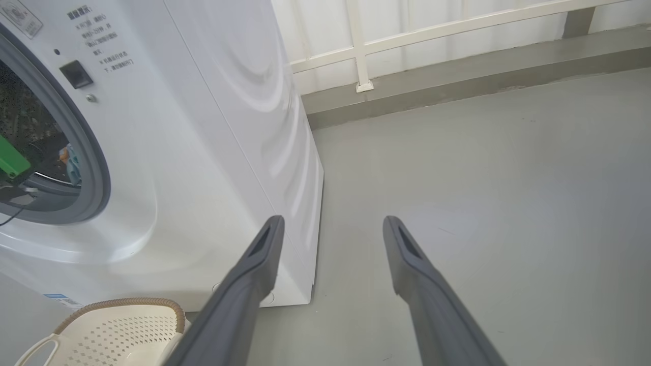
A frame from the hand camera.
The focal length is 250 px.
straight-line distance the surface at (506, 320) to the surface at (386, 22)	91.7cm
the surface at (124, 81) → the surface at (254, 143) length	14.8cm
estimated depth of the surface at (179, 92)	20.5cm
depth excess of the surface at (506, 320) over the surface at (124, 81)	15.7cm
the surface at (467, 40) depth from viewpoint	92.3cm
